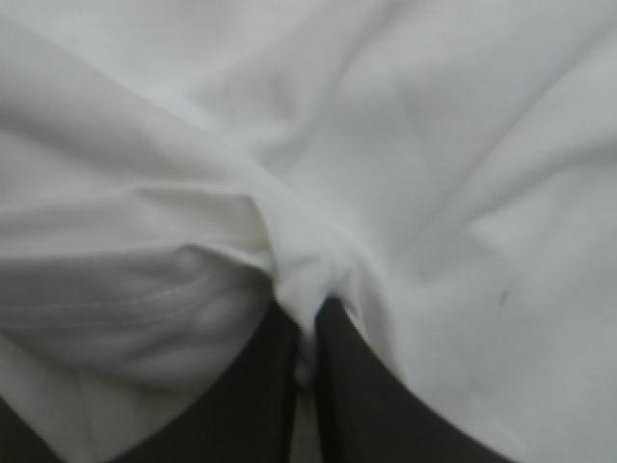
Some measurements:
Q1. Is the T-shirt @ (433, 145) at less than 4 inches from the camera?
A1. nope

Q2. How far is point (487, 309) from where the picture was taken?
A2. 5.3 inches

Q3. Judging from the image, how far is the T-shirt @ (433, 145) from point (353, 446)?
A3. 3.4 inches

Q4. If I'm looking through this camera, how far away is point (353, 446)?
A4. 2.4 inches

Q5. Find the depth of point (398, 364).
A5. 5.1 inches

Q6. How far is point (440, 110) from where the picture was taken?
A6. 5.0 inches

Q7. depth from camera for point (86, 168)
A7. 4.3 inches

